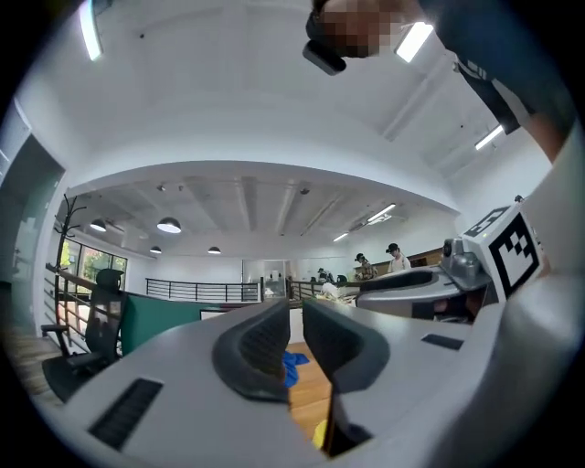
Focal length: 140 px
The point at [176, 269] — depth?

I'd say 430.2cm.

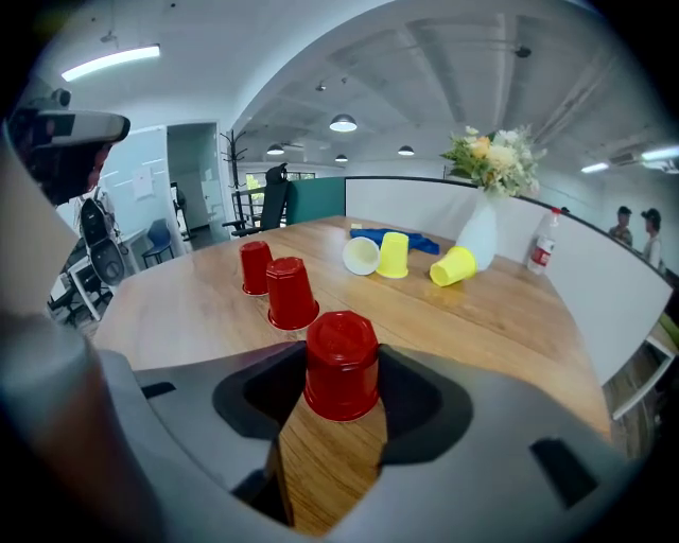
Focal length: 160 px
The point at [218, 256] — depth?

I'd say 39.5cm.

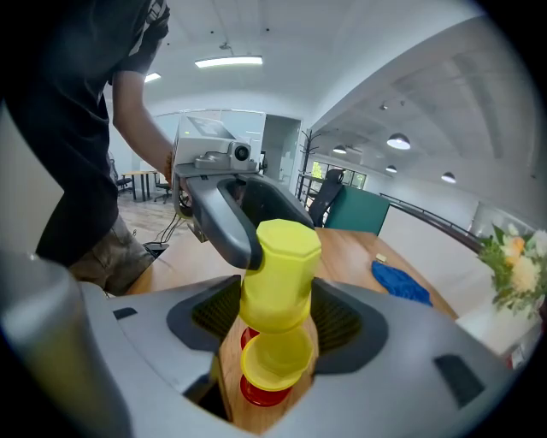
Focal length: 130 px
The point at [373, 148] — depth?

I'd say 408.1cm.

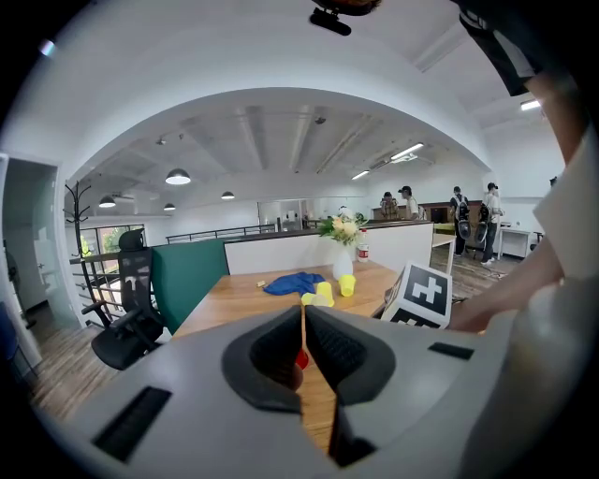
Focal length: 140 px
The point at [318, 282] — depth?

I'd say 67.7cm.

